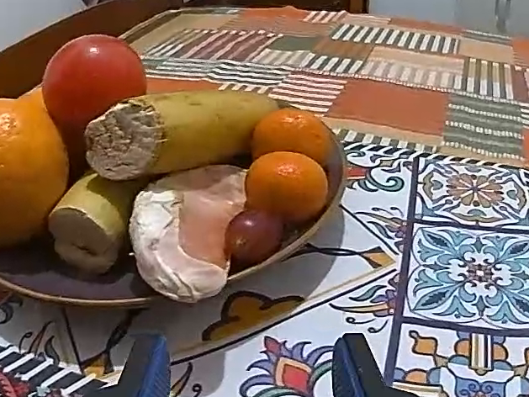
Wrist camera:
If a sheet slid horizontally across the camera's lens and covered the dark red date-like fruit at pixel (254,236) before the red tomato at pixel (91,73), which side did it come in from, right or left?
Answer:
Right.
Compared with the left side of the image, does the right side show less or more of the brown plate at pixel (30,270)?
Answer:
Less.
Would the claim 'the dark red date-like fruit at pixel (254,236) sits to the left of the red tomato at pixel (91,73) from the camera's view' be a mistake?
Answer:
Yes.
